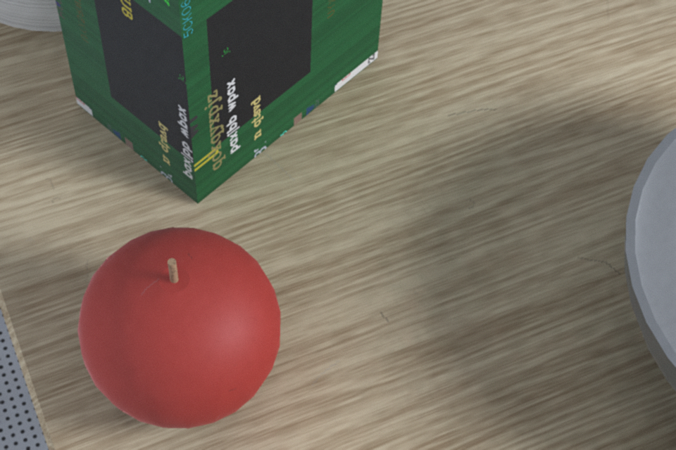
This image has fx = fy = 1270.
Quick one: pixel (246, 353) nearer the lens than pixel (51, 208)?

Yes

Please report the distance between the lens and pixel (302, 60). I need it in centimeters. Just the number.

46.0

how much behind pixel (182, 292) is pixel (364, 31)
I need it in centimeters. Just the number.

10.6

